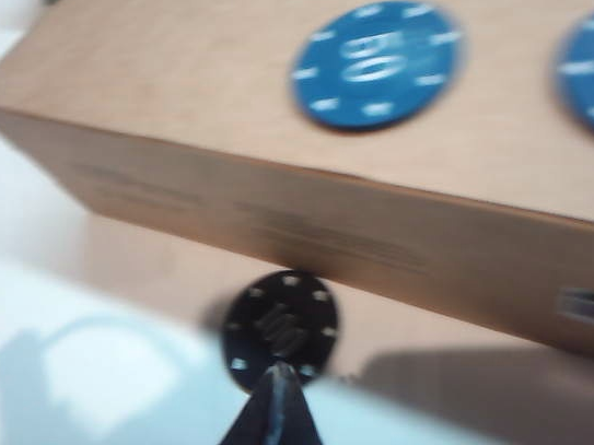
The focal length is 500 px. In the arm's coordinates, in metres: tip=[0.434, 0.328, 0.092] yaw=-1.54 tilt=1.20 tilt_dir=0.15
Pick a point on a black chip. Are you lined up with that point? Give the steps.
Black chip: pixel (279, 328)
Spot straight below the gripper: (352, 429)
Error right in the image ~ -0.023 m
Error up in the image ~ 0.029 m
Image right, in the arm's axes = (cos(yaw), sin(yaw)) = (cos(-1.54), sin(-1.54)) = (0.031, -1.000)
Image up, in the arm's axes = (-sin(yaw), cos(yaw)) = (1.000, 0.031)
Move = error right * image right + error up * image up = -0.023 * (0.031, -1.000) + 0.029 * (1.000, 0.031) = (0.028, 0.024) m
Target = tip + move = (0.434, 0.328) + (0.028, 0.024) = (0.462, 0.352) m
Distance to move = sqrt(0.028**2 + 0.024**2) = 0.037 m
Lined up (within 0.02 m)? 0.037 >= 0.02, so no
